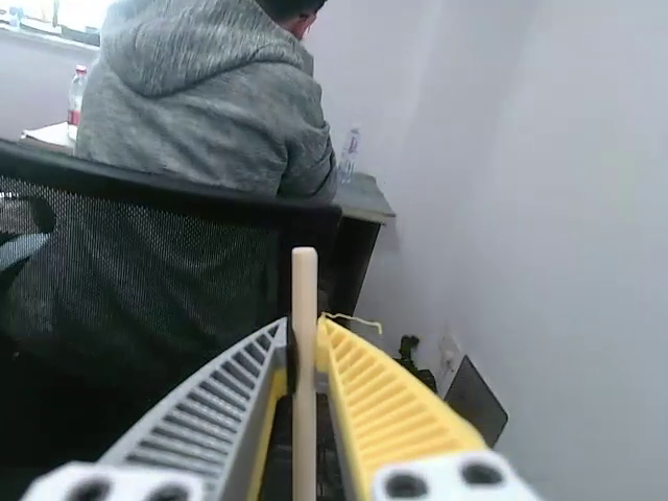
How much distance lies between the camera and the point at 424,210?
62.80 inches

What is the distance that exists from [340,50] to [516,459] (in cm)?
125.6

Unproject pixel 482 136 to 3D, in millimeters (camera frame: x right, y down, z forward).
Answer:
(505, -342, 1499)

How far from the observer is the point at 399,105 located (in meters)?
1.553

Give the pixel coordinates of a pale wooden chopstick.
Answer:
(304, 276)

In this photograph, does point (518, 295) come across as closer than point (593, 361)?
No

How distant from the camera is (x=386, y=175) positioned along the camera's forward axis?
161.0cm

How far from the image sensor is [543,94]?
1.233 m

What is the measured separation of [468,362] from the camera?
53.38 inches

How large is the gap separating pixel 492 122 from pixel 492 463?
5.001 ft

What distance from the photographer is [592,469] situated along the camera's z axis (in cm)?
86.4

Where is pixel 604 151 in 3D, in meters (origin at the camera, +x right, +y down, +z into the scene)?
(0.588, -0.193, 0.991)

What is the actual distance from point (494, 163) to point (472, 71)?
11.91 inches

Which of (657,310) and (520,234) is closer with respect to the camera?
(657,310)

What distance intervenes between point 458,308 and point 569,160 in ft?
1.823

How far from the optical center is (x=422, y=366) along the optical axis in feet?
5.395

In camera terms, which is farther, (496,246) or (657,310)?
(496,246)

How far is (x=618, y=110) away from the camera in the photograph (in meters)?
0.976
